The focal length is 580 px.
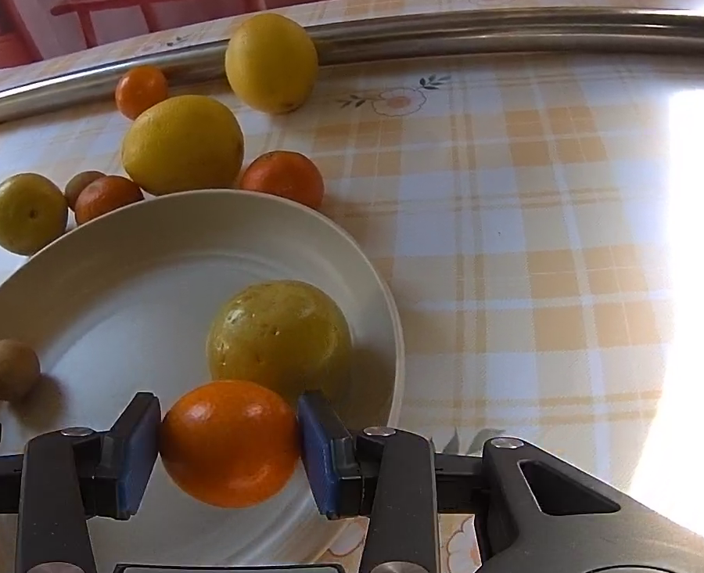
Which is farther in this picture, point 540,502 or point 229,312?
point 229,312

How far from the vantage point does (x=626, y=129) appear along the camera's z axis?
0.894 feet

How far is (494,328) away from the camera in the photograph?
21.4 centimetres

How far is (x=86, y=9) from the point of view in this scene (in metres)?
0.794

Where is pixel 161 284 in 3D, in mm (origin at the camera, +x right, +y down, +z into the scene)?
(-84, -1, 251)

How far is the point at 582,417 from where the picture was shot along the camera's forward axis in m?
0.183

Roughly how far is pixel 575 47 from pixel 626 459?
25.4cm

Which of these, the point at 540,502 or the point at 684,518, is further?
the point at 684,518

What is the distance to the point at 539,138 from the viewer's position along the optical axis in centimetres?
28.1

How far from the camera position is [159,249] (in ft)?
0.846

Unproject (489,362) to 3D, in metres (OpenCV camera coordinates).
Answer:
(0.050, 0.027, 0.205)

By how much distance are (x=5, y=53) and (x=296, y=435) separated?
1050mm

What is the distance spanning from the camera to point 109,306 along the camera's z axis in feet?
0.815

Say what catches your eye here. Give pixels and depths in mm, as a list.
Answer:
- orange (230, 441): 120 mm
- yellow-green fruit (278, 339): 175 mm

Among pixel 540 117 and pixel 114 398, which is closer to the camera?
pixel 114 398

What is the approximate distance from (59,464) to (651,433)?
17.5 cm

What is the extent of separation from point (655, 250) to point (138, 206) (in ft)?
0.756

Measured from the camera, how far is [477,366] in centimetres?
20.5
